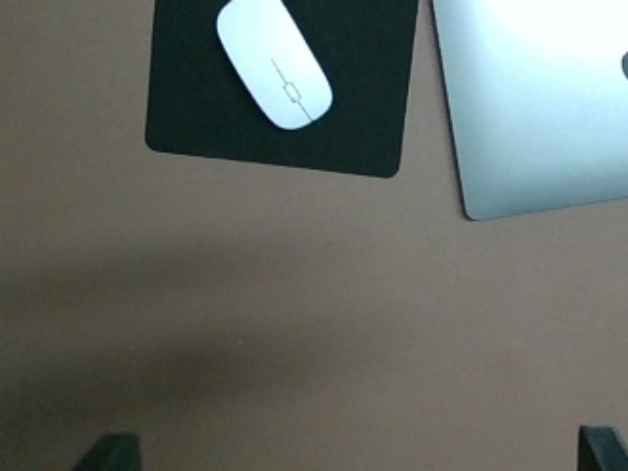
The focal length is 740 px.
What's the left-right separation from the fingertips to the white mouse, in cm?
Answer:
10.1 cm to the left to line up with the white mouse.
Distance of the white mouse from the lens, in cm?
Answer:
Roughly 56.6 cm from the viewpoint.
